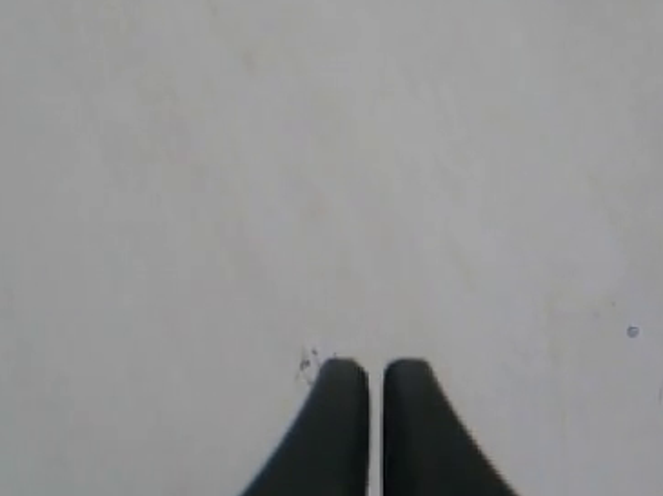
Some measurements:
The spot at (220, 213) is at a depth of 327 millimetres.
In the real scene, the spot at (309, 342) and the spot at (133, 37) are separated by 129 millimetres, point to point.
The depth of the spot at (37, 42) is 325 millimetres.
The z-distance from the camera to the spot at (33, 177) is 317 millimetres.
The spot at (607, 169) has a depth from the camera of 357 millimetres.
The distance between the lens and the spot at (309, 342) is 324 millimetres.
